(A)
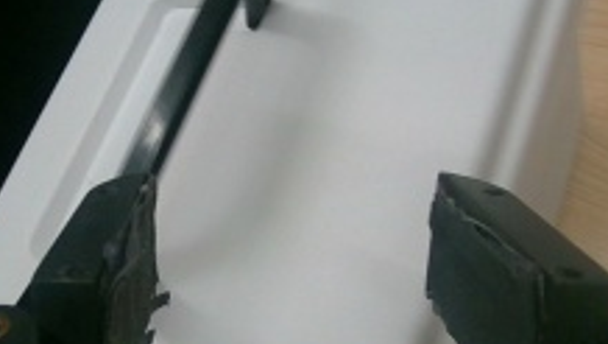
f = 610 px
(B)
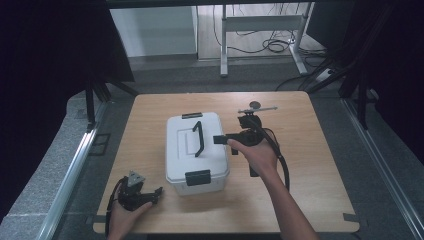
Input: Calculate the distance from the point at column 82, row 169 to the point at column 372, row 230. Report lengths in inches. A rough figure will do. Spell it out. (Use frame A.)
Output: Five inches
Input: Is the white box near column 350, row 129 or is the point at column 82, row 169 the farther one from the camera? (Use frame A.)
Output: The point at column 82, row 169
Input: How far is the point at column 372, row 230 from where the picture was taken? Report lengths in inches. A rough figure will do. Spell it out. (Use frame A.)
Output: Six inches
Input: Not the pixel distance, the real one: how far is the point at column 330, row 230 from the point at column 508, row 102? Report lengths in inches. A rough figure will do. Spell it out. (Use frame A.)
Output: Two inches
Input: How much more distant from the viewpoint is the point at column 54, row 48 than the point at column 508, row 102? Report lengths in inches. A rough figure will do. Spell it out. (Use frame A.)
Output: Thirty-nine inches
